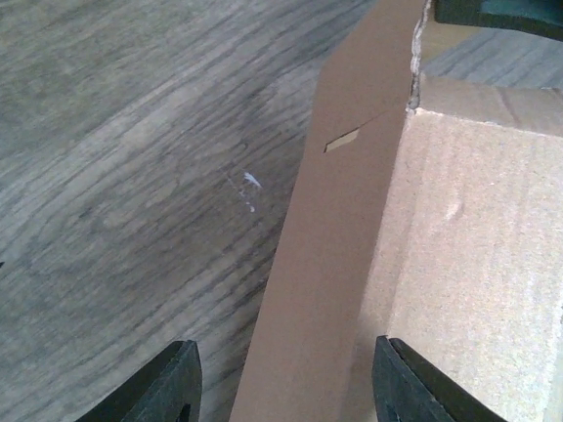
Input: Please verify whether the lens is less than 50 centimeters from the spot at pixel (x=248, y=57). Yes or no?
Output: yes
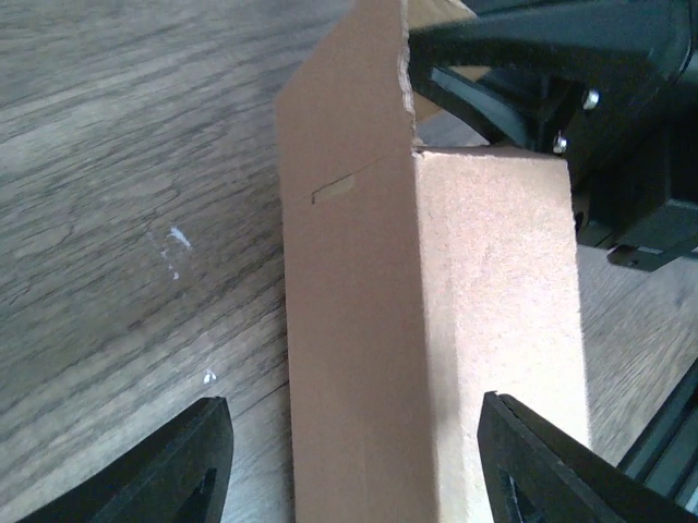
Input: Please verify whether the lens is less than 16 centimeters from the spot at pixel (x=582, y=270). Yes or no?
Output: no
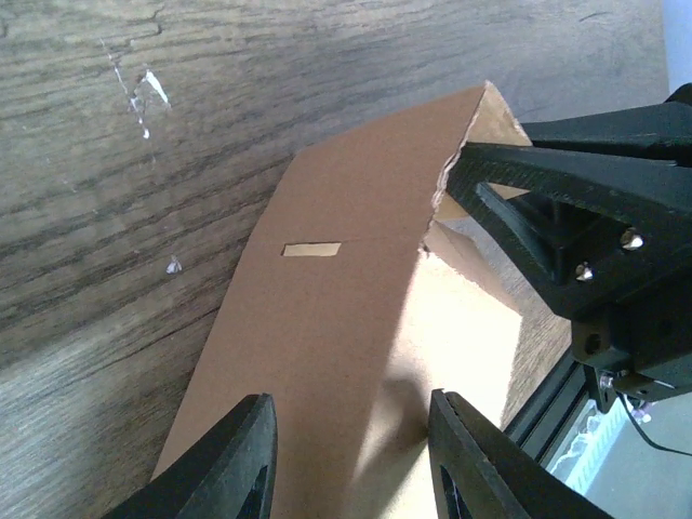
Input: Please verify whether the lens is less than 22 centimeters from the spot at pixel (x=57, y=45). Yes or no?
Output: yes
